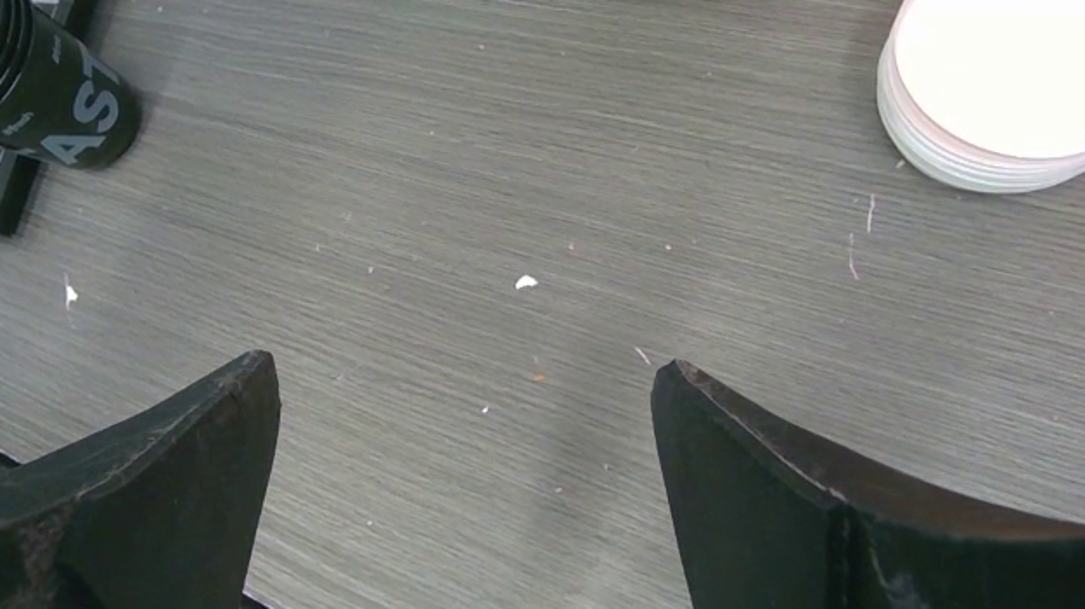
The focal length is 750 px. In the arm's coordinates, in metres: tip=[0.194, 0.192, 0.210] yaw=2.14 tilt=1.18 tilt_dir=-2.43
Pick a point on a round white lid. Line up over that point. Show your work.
Round white lid: at (1035, 25)
Spot straight below the gripper: (614, 445)
Error right in the picture ≈ 0.171 m
Error up in the picture ≈ 0.143 m
Picture right, in the arm's axes = (cos(yaw), sin(yaw)) = (cos(2.14), sin(2.14)) = (-0.539, 0.842)
Picture up, in the arm's axes = (-sin(yaw), cos(yaw)) = (-0.842, -0.539)
Move = error right × picture right + error up × picture up = 0.171 × (-0.539, 0.842) + 0.143 × (-0.842, -0.539) = (-0.213, 0.067) m
Target = tip + move = (0.194, 0.192) + (-0.213, 0.067) = (-0.019, 0.259) m
Distance to move = √((-0.213)² + 0.067²) = 0.223 m
Lined up before moving (within 0.02 m)? 0.223 ≥ 0.02, so no
